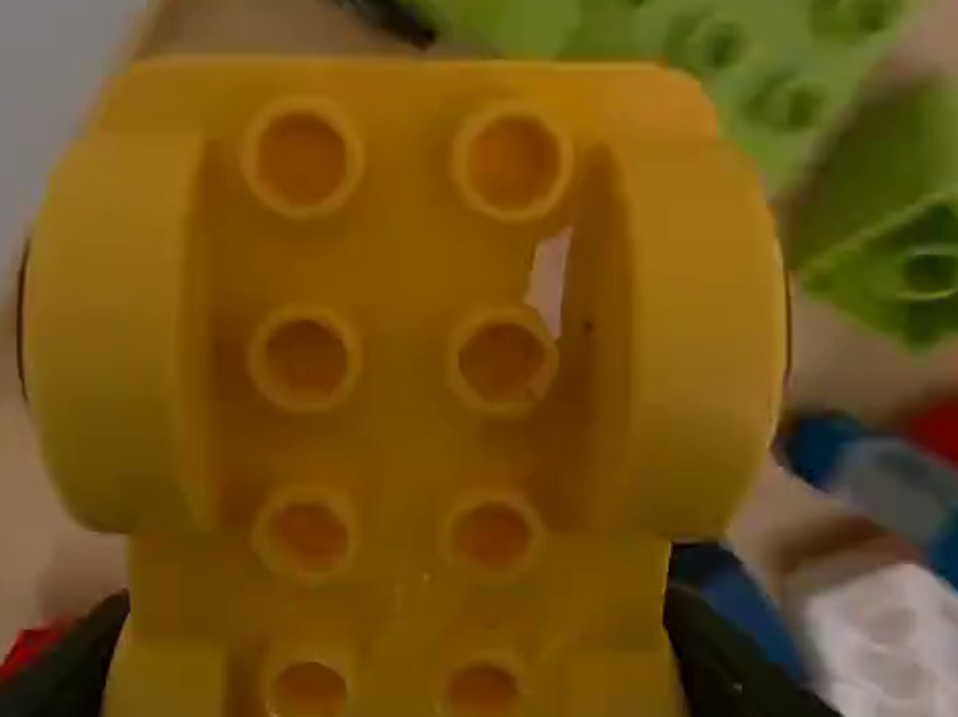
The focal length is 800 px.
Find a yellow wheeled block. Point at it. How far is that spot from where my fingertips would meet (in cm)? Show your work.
Where the fingertips would meet: pixel (396, 632), depth ≈ 9.5 cm
Yellow wheeled block: pixel (404, 345), depth ≈ 7.0 cm
Ahead = object depth - fingertip depth = 7.0 - 9.5 = -2.5 cm
Right of the fingertips ≈ 0.1 cm
Down from the fingertips ≈ -3.4 cm
Straight-line distance = sqrt(ahead^2 + right^2 + down^2) = sqrt((-2.5)^2 + 0.1^2 + (-3.4)^2) = 4.2 cm
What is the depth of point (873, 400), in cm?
16.6
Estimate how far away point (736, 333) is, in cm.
6.0
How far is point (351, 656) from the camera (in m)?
0.075
